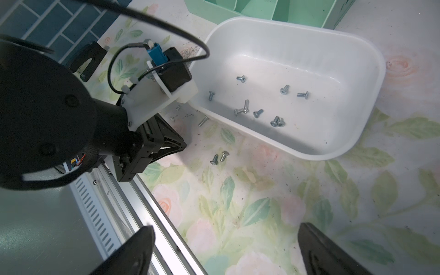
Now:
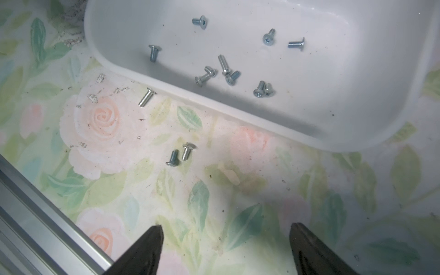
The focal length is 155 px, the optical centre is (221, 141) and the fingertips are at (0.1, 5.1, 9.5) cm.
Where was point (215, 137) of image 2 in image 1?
[242, 149]
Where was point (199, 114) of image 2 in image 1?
[234, 134]
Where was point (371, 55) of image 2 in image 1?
[355, 104]
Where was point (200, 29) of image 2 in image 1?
[241, 82]
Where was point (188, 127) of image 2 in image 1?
[226, 141]
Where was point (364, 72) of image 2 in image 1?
[350, 115]
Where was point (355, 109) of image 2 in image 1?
[341, 139]
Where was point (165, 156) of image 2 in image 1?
[210, 158]
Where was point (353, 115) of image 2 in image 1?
[339, 143]
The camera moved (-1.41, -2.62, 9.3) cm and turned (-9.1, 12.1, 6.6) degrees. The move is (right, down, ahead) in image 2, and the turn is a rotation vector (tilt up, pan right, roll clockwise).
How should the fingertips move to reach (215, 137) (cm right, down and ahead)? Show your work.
Match in image 1: (242, 149)
Lens distortion: small, but non-square pixels can throw off triangulation
Depth by eye ≈ 17.4 cm
Right of the camera = (x - centre x) · depth / focal length = (215 - 221) · 17.4 / 155 = -0.7 cm
Down from the camera = (y - centre y) · depth / focal length = (137 - 141) · 17.4 / 155 = -0.4 cm
From the fingertips = (right, down, depth) - fingertips = (-0.7, -0.4, 17.4) - (0.1, 5.1, 9.5) = (-0.8, -5.5, 7.9) cm
Would the fingertips close on that exact spot? no
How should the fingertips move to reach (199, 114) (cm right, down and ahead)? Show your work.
Match in image 1: (234, 134)
Lens distortion: small
With the camera's turn undone = (234, 134) rotated by (9.1, -12.1, -6.6) degrees = (199, 109)
Disparity in y = 109 - 114 = -5 px, too small to triangulate
Depth by eye ≈ 17.8 cm
Right of the camera ≈ -2.5 cm
Down from the camera ≈ -2.9 cm
From the fingertips = (right, down, depth) - fingertips = (-2.5, -2.9, 17.8) - (0.1, 5.1, 9.5) = (-2.6, -8.0, 8.3) cm
Would the fingertips close on that exact spot? no
